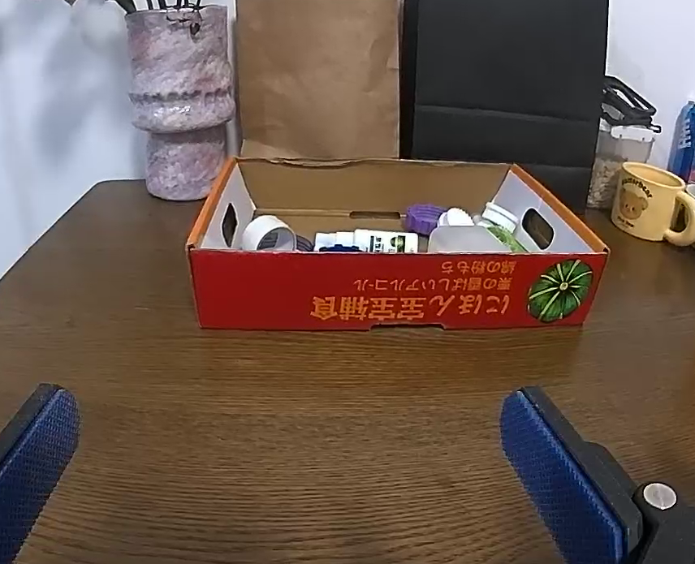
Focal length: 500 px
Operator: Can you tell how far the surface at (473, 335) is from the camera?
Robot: 15.0 in
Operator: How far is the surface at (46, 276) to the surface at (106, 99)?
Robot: 12.8 in
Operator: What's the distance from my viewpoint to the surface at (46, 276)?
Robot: 16.3 in
